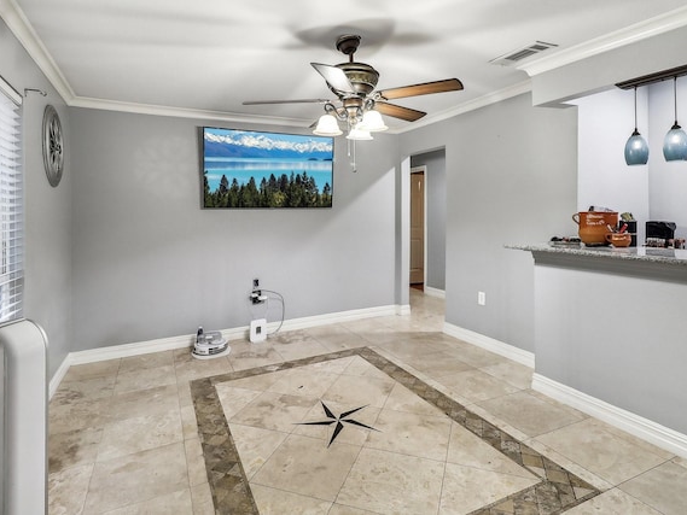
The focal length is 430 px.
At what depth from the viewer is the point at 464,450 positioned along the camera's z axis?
7.61 ft

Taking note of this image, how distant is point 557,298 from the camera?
291cm

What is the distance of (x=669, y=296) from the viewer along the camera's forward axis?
2.30 meters

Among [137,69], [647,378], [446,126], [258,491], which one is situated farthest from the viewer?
[446,126]

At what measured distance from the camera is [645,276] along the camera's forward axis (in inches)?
94.8

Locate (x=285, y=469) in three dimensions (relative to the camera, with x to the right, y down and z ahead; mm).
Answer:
(-291, 1072, 2185)

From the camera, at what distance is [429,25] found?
241cm

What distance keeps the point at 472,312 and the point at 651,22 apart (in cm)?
267

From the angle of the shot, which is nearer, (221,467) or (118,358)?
(221,467)

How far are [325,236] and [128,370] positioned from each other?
2344 mm

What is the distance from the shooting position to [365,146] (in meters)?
5.03

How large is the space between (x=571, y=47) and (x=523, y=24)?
51 centimetres

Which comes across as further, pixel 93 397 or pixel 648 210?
pixel 648 210

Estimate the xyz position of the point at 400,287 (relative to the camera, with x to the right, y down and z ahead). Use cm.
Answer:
(71, 38, 537)

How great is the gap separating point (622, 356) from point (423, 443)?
1297 millimetres

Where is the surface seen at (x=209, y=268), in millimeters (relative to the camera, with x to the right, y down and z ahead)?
(-1336, 109, 4334)

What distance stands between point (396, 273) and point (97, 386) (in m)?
3.37

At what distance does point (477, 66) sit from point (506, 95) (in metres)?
0.71

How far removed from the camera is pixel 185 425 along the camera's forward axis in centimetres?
267

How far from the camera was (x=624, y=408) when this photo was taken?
2517 mm

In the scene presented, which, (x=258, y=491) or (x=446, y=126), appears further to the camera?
(x=446, y=126)

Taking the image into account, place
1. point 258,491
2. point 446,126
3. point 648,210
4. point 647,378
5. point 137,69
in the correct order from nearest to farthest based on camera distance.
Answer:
point 258,491 → point 647,378 → point 137,69 → point 648,210 → point 446,126

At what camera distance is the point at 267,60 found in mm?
2899
